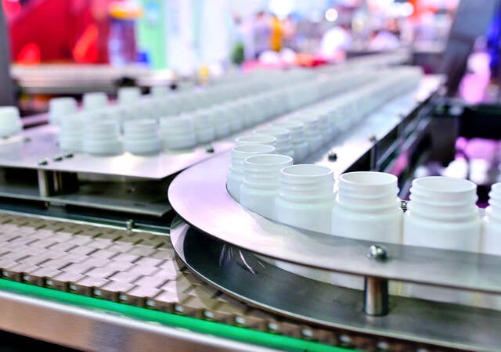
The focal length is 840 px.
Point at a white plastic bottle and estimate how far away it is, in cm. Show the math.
Position in the image: (442, 226)
Edges: (439, 299), (444, 177)
Size in pixels = √((444 − 439)² + (299 − 177)²) = 122 px
True size ≈ 7.2 cm
Distance from the camera = focal length × true size / size in pixels = 840 × 7.2 / 122 = 49.6 cm
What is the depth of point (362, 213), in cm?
50.6
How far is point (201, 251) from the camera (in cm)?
56.2
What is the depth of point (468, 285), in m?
0.463
